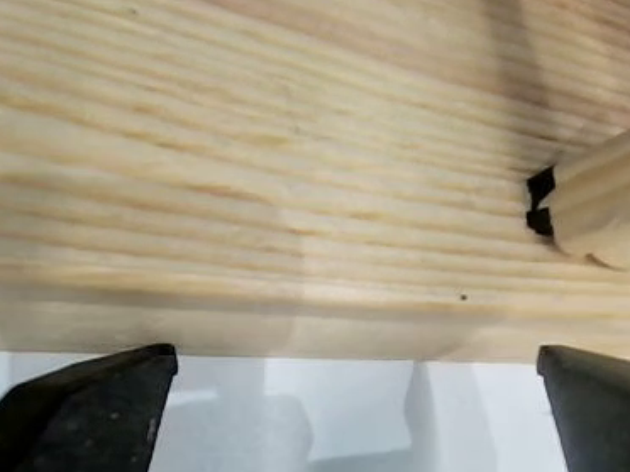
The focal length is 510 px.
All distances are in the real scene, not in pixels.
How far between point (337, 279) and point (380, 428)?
0.041 m

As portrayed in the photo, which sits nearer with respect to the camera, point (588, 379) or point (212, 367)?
point (588, 379)

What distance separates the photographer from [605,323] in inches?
4.42

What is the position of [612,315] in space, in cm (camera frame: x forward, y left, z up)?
(10.9, -6.8, -1.7)

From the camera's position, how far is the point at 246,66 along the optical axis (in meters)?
0.114

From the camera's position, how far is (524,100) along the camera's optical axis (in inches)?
5.32

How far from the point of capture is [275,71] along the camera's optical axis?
11.5 centimetres

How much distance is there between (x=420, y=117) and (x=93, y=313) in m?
0.079

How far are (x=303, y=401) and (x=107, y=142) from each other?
2.48 inches

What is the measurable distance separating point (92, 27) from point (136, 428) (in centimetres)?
7.4

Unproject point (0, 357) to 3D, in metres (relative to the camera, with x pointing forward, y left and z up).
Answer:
(0.104, 0.060, -0.024)

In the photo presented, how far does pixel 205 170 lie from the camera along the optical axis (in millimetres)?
100

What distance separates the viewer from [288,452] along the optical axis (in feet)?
0.345

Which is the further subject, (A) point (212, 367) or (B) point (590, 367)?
(A) point (212, 367)

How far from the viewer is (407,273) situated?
0.100 meters

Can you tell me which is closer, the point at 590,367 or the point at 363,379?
the point at 590,367

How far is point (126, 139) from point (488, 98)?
0.084 m

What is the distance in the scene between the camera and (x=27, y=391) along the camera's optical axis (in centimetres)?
7.4

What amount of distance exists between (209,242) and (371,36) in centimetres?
6.7

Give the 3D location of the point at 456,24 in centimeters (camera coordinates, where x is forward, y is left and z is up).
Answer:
(14.1, -3.7, 5.3)

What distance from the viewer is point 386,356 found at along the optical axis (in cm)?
12.0
